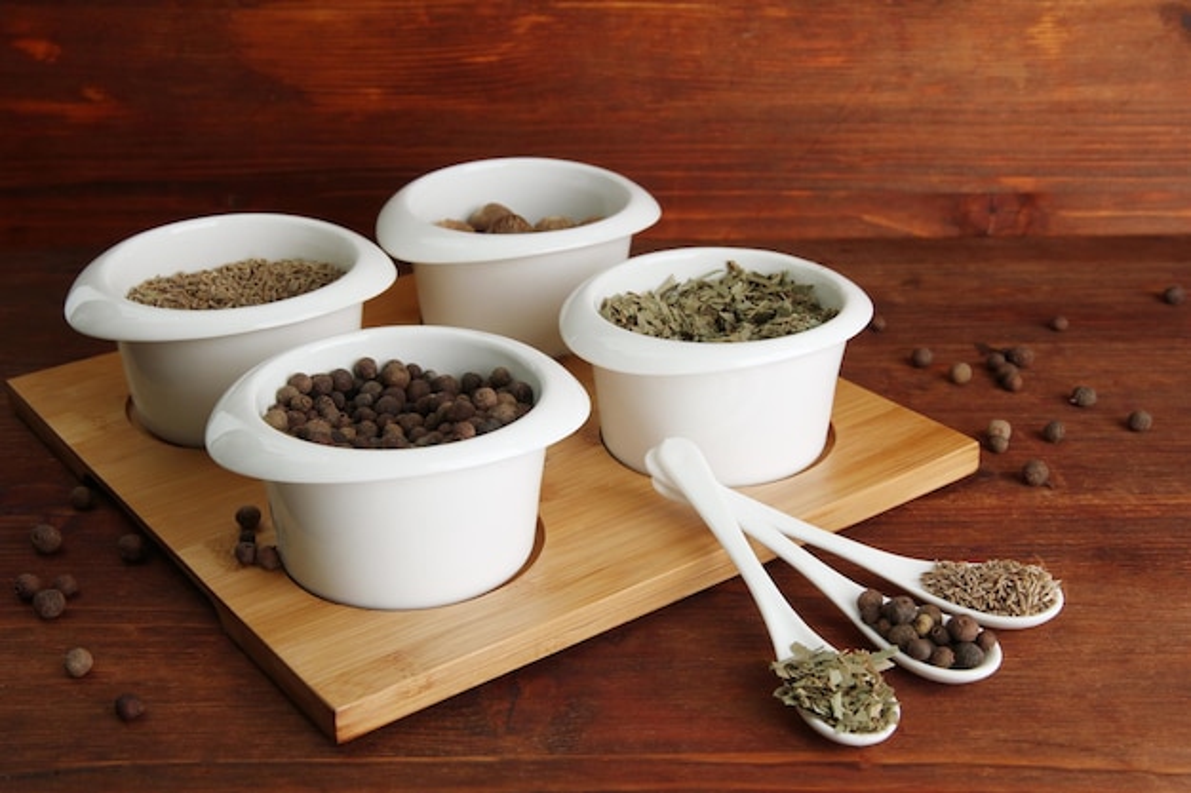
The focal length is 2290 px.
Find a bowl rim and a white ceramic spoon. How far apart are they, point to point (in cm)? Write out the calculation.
Bowl rim: pixel (370, 466), depth ≈ 54.7 cm
White ceramic spoon: pixel (878, 560), depth ≈ 59.9 cm
Difference in the image plane ≈ 13.0 cm
Depth difference = 59.9 - 54.7 = 5.2 cm
Distance = √(difference in the image plane² + depth difference²) = √(13.0² + 5.2²) = 14.0 cm
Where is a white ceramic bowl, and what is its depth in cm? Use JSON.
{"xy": [402, 489], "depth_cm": 55.4}
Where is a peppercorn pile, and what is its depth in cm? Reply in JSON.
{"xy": [396, 406], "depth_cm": 60.1}
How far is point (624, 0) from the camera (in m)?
0.820
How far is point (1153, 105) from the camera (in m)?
0.851
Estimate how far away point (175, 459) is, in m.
0.657
